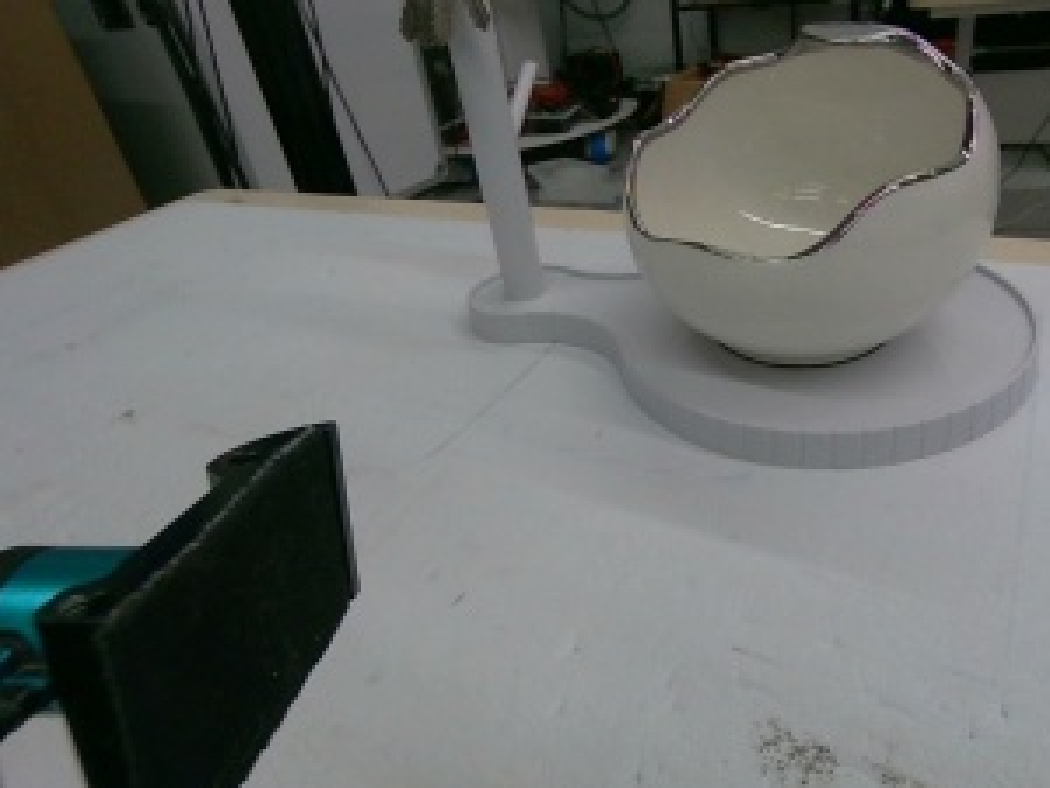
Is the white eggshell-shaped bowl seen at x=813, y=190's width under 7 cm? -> No
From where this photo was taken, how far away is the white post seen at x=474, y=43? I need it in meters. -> 0.301 m
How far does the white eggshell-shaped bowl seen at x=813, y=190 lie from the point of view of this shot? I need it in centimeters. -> 31.2 cm
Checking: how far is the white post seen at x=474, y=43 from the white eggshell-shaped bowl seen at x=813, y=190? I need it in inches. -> 5.9 in
